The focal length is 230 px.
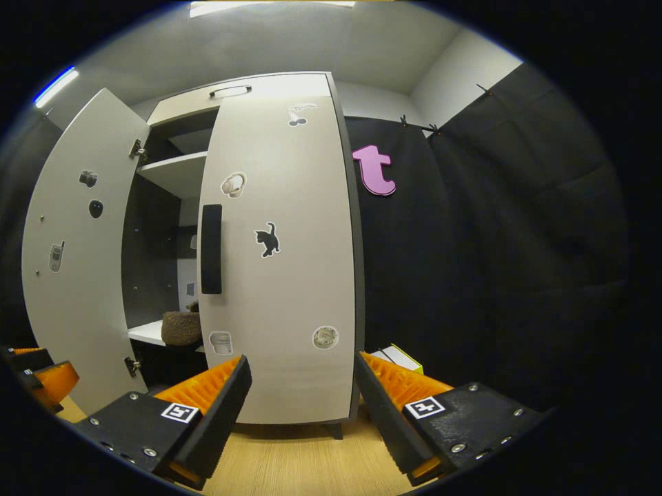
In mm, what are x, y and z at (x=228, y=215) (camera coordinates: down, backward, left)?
(-61, -321, 162)

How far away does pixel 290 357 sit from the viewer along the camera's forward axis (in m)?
0.312

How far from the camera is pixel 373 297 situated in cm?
85.2

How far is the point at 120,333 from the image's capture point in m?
0.279

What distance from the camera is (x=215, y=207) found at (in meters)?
0.289

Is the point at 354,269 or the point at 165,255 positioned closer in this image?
the point at 354,269

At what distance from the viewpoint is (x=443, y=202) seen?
3.155 ft

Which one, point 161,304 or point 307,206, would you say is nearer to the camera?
point 307,206

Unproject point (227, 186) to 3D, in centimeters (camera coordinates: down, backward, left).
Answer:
(-12.1, -32.8, 17.0)

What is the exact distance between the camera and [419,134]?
40.49 inches

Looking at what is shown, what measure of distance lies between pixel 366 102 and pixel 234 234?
6.143 ft

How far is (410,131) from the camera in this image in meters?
1.026

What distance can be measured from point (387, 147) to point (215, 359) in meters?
1.151

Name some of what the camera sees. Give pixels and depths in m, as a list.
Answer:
- black handle [211,248]: 0.279 m

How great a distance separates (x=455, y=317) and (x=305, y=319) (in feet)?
2.836

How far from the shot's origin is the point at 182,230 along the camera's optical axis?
633mm

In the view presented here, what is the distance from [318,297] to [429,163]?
103.8 cm
